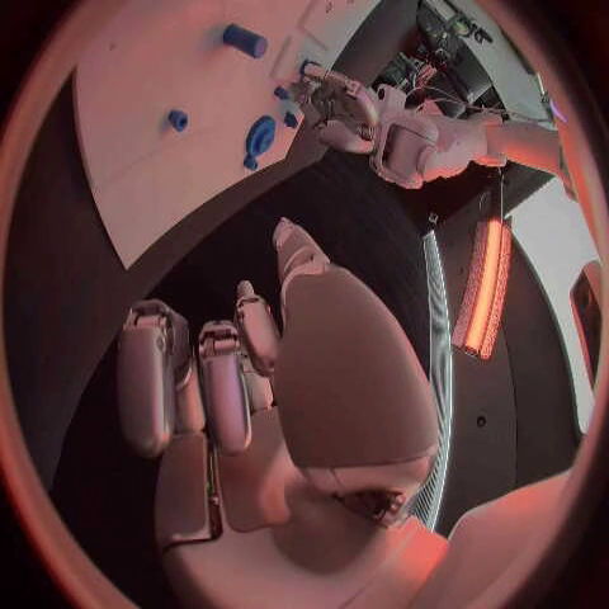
I want to know how far the spot at pixel <440, 226> is from the spot at pixel <447, 212>. In metres, please. Round it. Return JSON. Answer: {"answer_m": 0.2}
I want to know how far the spot at pixel <401, 272> is from the spot at pixel <184, 193>. In metres, please. Round it. Return JSON. Answer: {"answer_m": 1.7}
I want to know how far the spot at pixel <202, 197> is from the spot at pixel <439, 273>. In metres, please. Round it. Return JSON. Answer: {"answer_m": 2.4}
Judge whether the spot at pixel <440, 226> lies more than 4.2 meters away from the camera. Return JSON. Answer: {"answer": false}
In this picture, how far from the camera is the spot at pixel <184, 193>, in metres? Round it. Return JSON. Answer: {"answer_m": 0.2}
Range to the spot at pixel <202, 197>, in metres? Round it. Return JSON. Answer: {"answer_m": 0.2}
Who is nearer to the camera, the spot at pixel <154, 231> or the spot at pixel <447, 212>? Return JSON. Answer: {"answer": "spot at pixel <154, 231>"}
